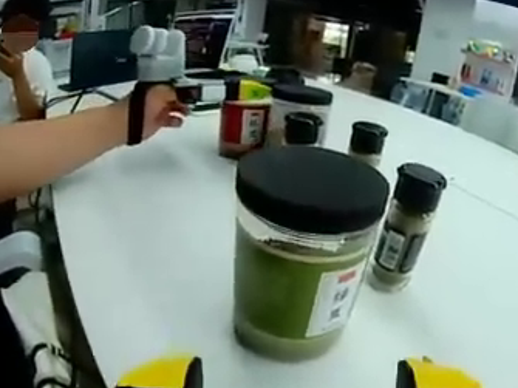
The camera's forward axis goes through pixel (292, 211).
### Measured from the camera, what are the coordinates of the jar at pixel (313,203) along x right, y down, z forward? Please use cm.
(0.7, -0.3, 14.7)

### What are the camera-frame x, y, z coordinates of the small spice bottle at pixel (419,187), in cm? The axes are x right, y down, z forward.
(8.9, -1.6, 22.8)

